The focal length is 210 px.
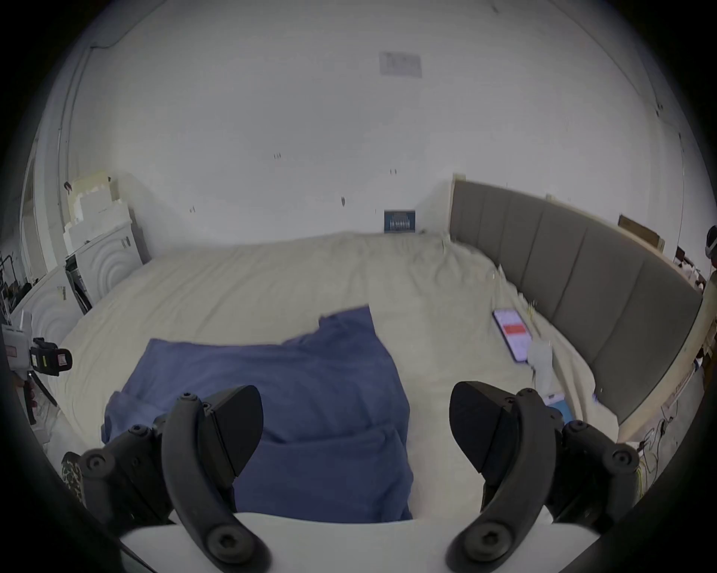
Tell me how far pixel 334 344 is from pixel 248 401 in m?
0.345

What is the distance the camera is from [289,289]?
0.634 metres

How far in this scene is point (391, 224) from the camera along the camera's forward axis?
1.154 metres

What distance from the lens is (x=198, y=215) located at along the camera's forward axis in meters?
1.053

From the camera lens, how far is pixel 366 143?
3.046 ft

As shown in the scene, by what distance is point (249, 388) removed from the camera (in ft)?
0.287

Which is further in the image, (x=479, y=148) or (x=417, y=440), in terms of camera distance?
(x=479, y=148)

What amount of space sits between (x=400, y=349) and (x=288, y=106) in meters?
1.217

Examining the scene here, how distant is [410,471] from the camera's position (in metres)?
0.213

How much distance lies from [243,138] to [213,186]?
13.31 inches

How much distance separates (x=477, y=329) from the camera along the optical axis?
44.2 centimetres

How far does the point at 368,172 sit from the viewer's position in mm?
1009

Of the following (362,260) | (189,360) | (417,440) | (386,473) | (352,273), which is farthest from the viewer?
(362,260)

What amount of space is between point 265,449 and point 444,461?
0.870ft

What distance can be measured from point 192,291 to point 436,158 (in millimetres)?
1306

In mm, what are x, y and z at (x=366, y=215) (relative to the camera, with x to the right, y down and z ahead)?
(41, -396, 1125)

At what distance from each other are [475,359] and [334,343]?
296mm

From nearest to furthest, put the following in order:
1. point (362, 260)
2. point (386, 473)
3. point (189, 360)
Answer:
1. point (386, 473)
2. point (189, 360)
3. point (362, 260)

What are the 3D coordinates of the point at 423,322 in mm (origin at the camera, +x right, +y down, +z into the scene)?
(152, 84, 484)

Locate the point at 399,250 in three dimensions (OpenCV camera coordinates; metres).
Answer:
(0.169, -0.153, 0.871)

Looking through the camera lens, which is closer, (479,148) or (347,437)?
(347,437)

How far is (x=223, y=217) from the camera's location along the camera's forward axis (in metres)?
1.076

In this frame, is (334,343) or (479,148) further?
(479,148)
